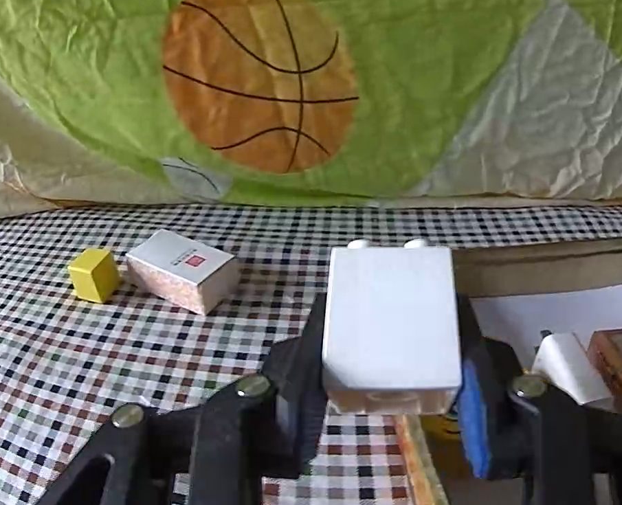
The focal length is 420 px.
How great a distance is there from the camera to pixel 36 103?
31.5 centimetres

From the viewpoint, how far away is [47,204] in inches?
15.19

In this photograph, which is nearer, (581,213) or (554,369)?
(554,369)

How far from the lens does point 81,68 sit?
289mm

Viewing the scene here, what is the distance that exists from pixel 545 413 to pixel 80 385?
0.243 meters

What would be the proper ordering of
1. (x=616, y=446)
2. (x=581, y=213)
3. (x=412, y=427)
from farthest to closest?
1. (x=581, y=213)
2. (x=412, y=427)
3. (x=616, y=446)

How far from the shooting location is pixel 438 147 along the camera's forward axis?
0.335 metres

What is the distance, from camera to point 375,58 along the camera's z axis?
29.3cm

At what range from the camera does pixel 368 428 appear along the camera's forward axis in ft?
0.653

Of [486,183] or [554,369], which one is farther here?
[486,183]

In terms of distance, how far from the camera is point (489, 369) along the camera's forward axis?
80mm

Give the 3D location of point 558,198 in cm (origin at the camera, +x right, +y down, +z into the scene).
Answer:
(24.9, -5.0, 37.2)

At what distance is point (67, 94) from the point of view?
1.004 feet

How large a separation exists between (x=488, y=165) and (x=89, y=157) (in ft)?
1.233

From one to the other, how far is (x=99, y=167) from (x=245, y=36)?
19.5cm

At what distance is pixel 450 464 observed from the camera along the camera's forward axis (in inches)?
6.56

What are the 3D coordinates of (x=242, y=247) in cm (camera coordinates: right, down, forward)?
(-5.5, -0.3, 33.7)

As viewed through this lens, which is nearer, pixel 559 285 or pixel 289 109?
pixel 559 285

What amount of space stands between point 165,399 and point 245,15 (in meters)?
0.261

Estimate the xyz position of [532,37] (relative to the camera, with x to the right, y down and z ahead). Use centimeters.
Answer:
(17.9, -17.8, 28.0)

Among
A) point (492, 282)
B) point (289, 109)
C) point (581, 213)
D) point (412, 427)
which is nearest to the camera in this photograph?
point (412, 427)

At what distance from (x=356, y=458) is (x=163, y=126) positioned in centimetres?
27.8

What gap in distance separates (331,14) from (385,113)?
0.090 metres
